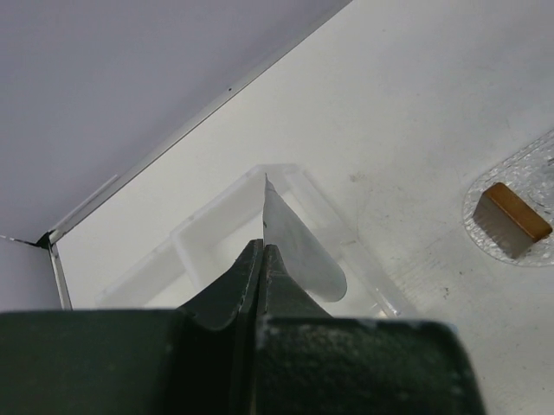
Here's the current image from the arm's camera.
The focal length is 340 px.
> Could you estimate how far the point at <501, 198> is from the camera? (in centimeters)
That's 30.0cm.
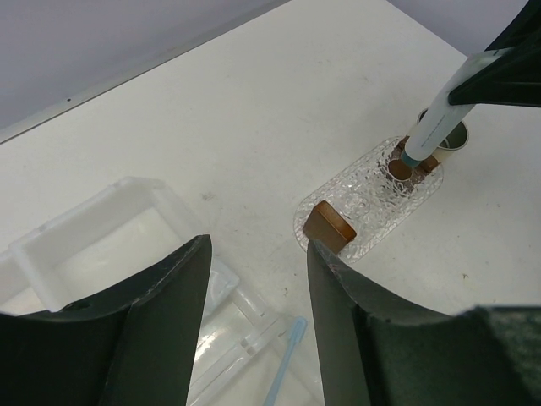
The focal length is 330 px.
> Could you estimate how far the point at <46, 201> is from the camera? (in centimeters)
That's 45.4cm.
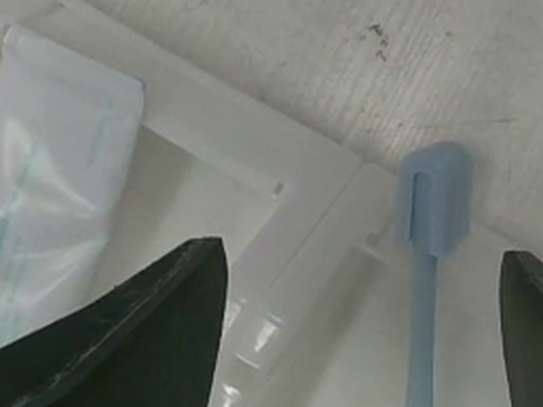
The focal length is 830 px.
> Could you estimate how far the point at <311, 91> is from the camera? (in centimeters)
That's 27.3cm.
